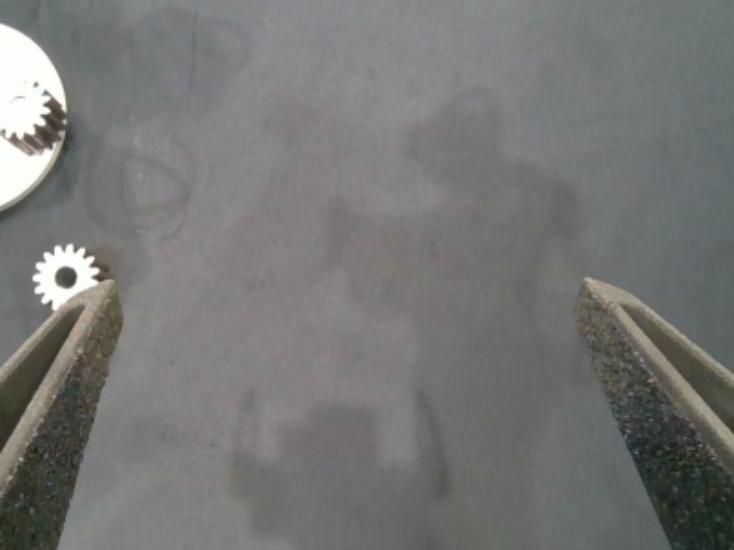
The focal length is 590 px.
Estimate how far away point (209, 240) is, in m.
0.387
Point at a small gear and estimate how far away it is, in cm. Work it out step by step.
Position in the image: (64, 278)
Edges: (35, 291), (90, 256)
Span in the image = √((90 − 35)² + (291 − 256)²) = 65 px
True span ≈ 4.1 cm
Distance = focal length × true span / span in the image = 590 × 4.1 / 65 = 37.2 cm
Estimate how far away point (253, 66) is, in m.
0.397
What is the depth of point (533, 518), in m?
0.357
